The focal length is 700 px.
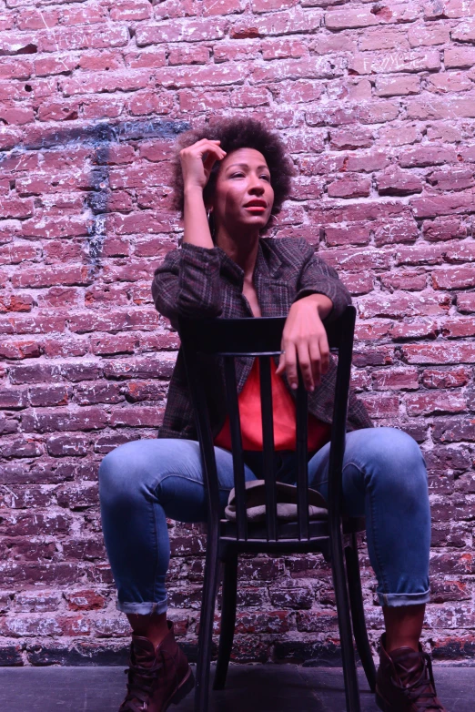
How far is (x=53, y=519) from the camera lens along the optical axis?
7.52 feet

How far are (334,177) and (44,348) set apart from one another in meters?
1.14

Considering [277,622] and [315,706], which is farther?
[277,622]

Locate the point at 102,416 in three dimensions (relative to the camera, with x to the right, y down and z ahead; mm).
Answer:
(-449, 201, 2312)

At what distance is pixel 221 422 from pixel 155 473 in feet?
0.85

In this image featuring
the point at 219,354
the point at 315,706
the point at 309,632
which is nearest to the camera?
the point at 219,354

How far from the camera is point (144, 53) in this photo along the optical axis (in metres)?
2.43

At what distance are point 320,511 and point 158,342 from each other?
104 cm

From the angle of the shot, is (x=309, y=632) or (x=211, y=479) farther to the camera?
(x=309, y=632)

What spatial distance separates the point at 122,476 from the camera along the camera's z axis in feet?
4.61

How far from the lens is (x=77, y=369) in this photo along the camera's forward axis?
233cm

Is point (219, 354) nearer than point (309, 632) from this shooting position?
Yes

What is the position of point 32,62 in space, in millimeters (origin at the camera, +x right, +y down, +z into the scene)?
(-728, -1041, 2467)

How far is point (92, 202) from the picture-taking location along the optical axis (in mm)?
2393

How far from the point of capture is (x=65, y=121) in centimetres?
244

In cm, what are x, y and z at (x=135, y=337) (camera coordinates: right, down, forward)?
(-34, -6, 232)

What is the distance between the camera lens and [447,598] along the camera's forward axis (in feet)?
7.13

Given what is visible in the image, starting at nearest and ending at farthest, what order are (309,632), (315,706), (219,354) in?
(219,354)
(315,706)
(309,632)

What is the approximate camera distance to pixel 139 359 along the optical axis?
2316 millimetres

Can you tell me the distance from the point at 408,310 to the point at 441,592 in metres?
0.89

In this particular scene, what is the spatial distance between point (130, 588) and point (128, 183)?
4.75 ft

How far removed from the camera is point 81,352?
2.34 meters

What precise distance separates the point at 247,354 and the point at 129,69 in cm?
154
